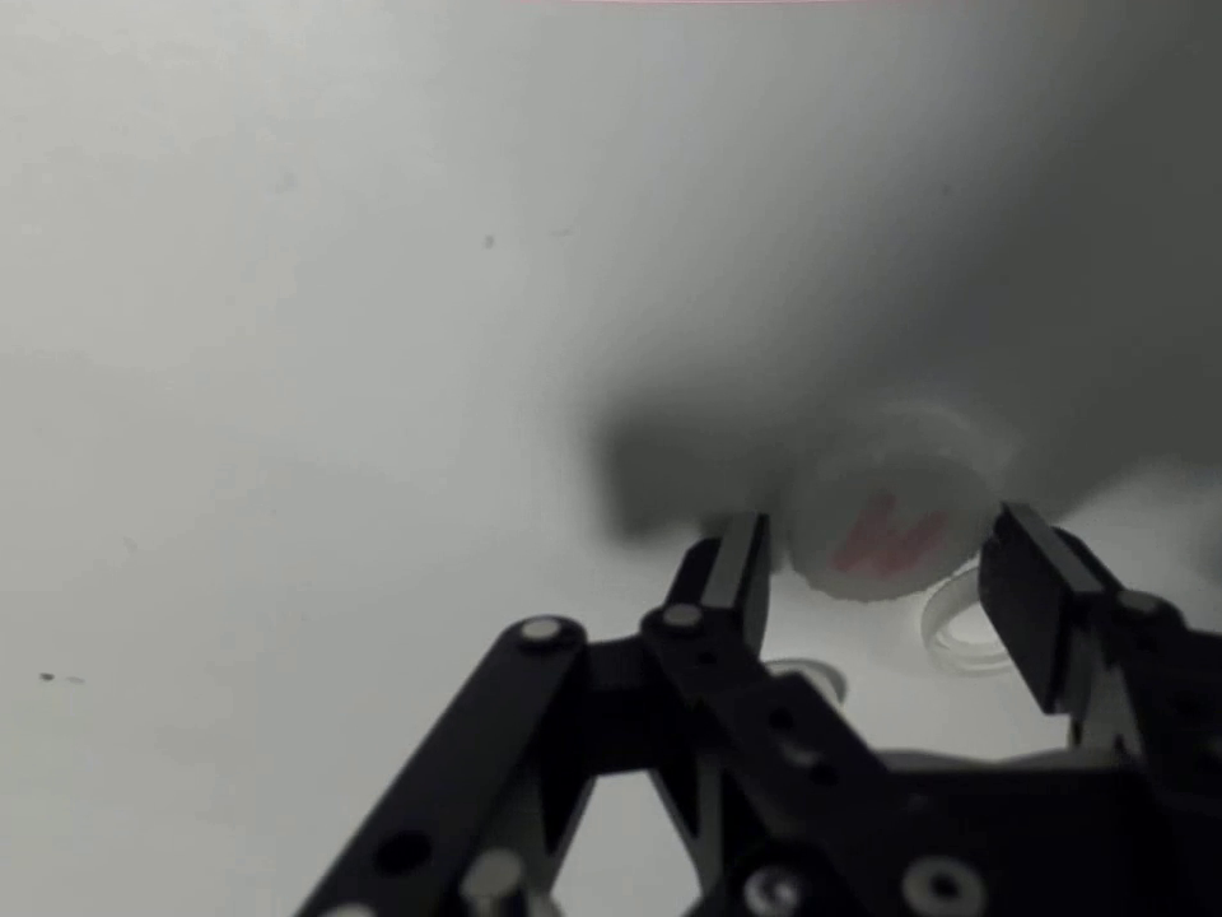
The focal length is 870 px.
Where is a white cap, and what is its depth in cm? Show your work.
Location: (891, 501)
Edge pixels: (784, 527), (990, 475)
Apparent size = √((990 - 784)² + (527 - 475)²) = 212 px
Actual size ≈ 3.8 cm
Depth = focal length × actual size / apparent size = 870 × 3.8 / 212 = 15.6 cm
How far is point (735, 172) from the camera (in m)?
0.117
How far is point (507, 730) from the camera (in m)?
0.101
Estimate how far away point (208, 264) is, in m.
0.115
